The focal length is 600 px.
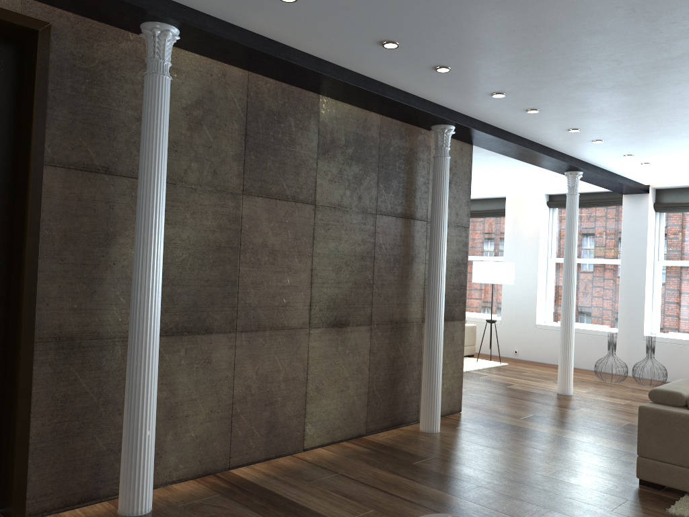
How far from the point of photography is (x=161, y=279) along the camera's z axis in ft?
11.8

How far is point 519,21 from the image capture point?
3.50 metres

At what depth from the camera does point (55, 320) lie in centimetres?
343

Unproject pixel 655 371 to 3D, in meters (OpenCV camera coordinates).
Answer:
(4.78, 1.73, 9.16)

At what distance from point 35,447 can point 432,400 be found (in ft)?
11.2

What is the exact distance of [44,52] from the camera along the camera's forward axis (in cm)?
335

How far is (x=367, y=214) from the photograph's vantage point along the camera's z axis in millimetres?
5318

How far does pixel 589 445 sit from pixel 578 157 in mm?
3604

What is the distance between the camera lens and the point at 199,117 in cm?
408

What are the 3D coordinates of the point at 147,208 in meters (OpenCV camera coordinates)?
(-1.16, -0.30, 3.52)

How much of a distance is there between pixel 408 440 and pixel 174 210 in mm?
2900

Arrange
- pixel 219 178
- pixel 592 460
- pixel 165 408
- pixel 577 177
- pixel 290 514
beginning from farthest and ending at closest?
pixel 577 177 → pixel 592 460 → pixel 219 178 → pixel 165 408 → pixel 290 514

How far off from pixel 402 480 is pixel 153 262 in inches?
91.3

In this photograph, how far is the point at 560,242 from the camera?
1070 cm

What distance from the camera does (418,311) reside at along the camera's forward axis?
587cm

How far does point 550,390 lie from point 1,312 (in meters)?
6.72

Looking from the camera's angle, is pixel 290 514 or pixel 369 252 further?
pixel 369 252

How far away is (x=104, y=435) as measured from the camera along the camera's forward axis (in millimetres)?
3655

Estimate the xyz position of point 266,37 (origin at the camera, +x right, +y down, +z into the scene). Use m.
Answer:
(-0.52, -1.46, 3.93)

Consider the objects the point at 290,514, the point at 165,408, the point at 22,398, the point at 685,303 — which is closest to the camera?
the point at 22,398

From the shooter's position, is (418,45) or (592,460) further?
(592,460)

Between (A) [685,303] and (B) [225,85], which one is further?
(A) [685,303]

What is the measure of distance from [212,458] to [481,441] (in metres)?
2.47
